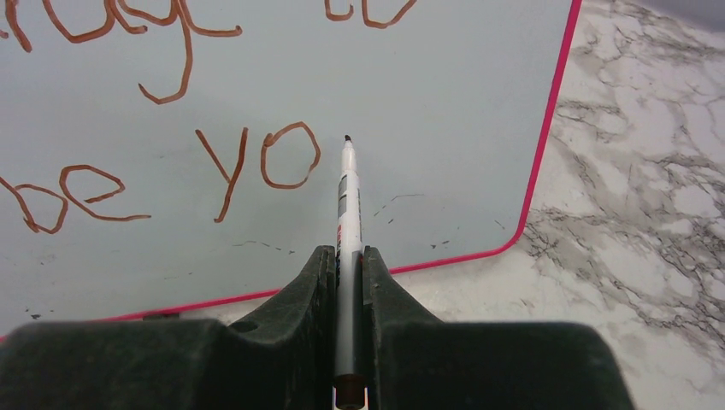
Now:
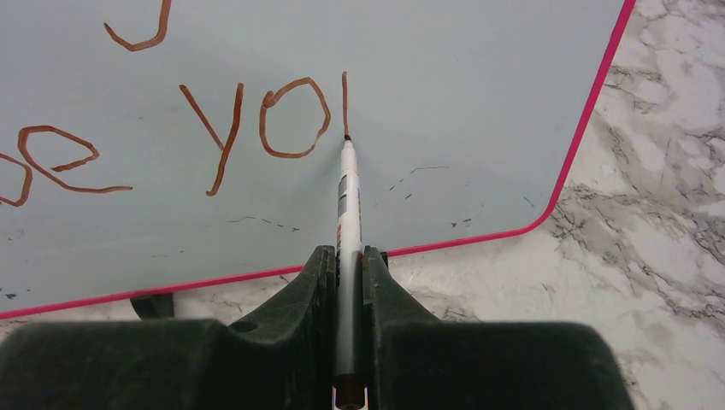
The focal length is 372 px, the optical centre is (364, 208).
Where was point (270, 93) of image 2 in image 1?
[270, 135]
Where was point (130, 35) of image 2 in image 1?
[158, 92]
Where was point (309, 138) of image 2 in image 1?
[302, 172]
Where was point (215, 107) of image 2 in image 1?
[224, 147]
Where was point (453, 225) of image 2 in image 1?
[433, 246]
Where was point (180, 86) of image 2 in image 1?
[196, 131]
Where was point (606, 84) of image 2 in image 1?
[570, 117]
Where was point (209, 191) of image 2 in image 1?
[216, 219]
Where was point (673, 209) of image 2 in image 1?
[638, 228]
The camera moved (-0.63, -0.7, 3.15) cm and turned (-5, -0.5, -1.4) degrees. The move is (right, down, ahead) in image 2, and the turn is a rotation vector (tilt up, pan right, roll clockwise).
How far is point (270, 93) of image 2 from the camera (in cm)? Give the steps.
Same point in image 1: (270, 135)
Lens distortion: small
Without the rotation = (270, 135) rotated by (5, 0.5, 1.4) degrees = (274, 99)
Disparity in y = 99 - 93 = 6 px, too small to triangulate
Estimated depth ≈ 17.2 cm
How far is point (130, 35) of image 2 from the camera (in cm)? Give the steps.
Same point in image 1: (158, 92)
Lens distortion: small
Without the rotation = (158, 92) rotated by (5, 0.5, 1.4) degrees = (159, 51)
Disparity in x = 159 - 130 = 29 px
Pixels from centre = 159 - 364 = -205 px
Depth = (focal length × move right - pixels from centre × move ahead) / disparity = (372 × (-0.63) - (-205) × 3.15) / 29 = (-234.36 - (-645.75)) / 29 = 411.39 / 29 = 14.2 cm
